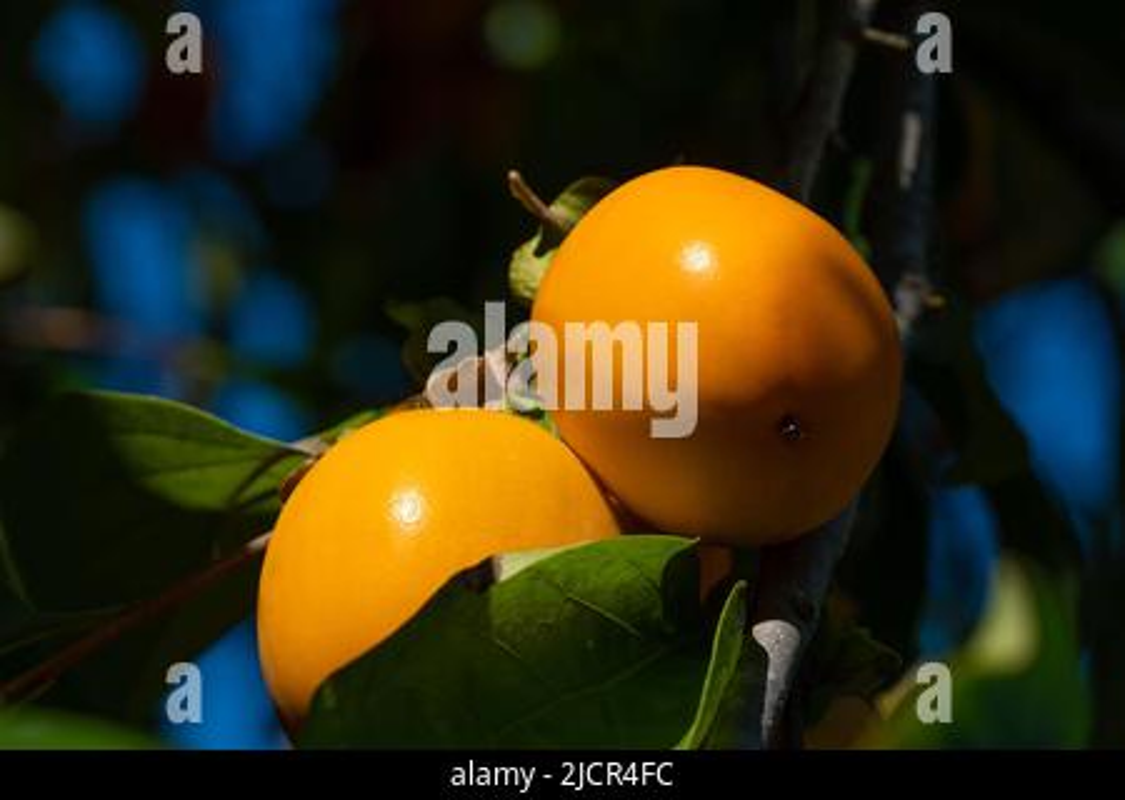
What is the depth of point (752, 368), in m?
0.61
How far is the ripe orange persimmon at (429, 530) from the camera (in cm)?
60.0
